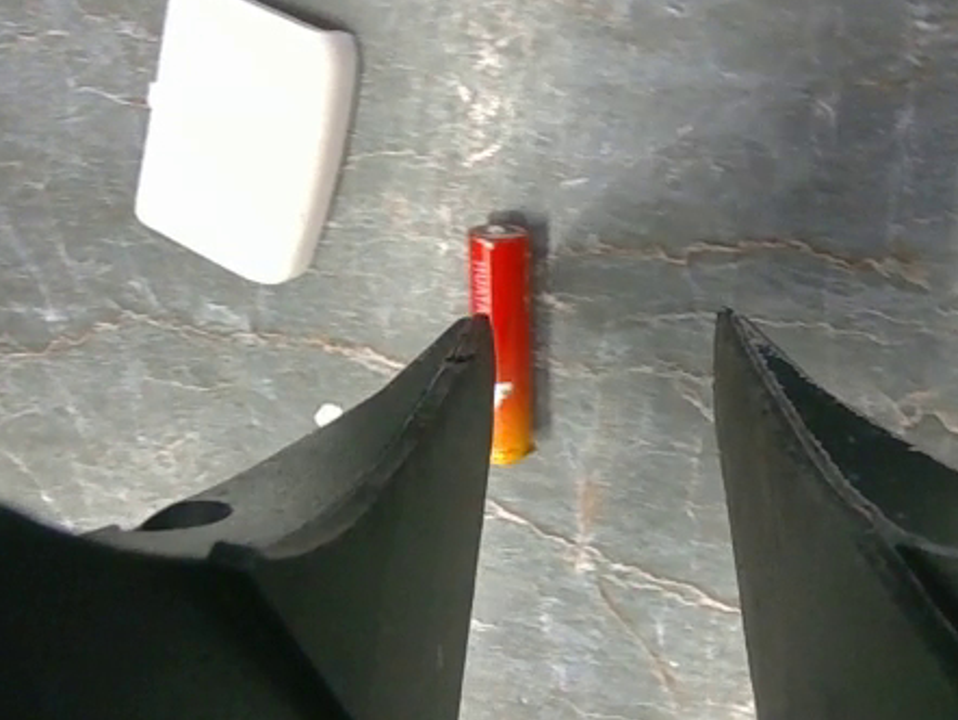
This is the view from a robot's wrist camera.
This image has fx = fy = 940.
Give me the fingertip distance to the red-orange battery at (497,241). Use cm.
around 2.6 centimetres
